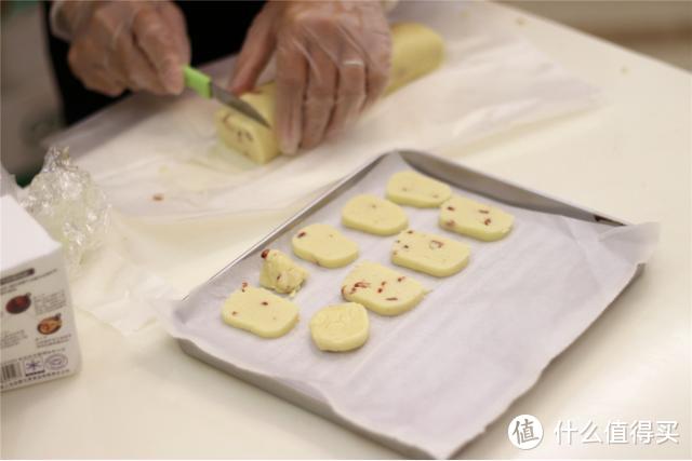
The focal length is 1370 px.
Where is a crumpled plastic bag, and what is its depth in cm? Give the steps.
Pixel: (68, 206)
Opposite edges: (48, 151), (78, 270)
Apparent span = sqrt((78 - 48)^2 + (270 - 151)^2) = 123 px
Real span: about 8.9 cm
Distance from the camera = focal length * real span / apparent span = 1370 * 8.9 / 123 = 99.1 cm
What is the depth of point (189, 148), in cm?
116.1
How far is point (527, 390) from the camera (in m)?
0.871
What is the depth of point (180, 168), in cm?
113.5
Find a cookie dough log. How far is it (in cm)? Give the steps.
Pixel: (403, 70)
Opposite edges: (222, 139), (440, 40)
Apparent span = sqrt((440 - 222)^2 + (139 - 40)^2) = 239 px
Real span: about 21.0 cm
Distance from the camera = focal length * real span / apparent span = 1370 * 21.0 / 239 = 120.4 cm
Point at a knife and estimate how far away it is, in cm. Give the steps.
Pixel: (218, 94)
Opposite edges: (183, 70), (270, 126)
Apparent span = sqrt((270 - 183)^2 + (126 - 70)^2) = 103 px
Real span: about 8.8 cm
Distance from the camera = focal length * real span / apparent span = 1370 * 8.8 / 103 = 117.0 cm
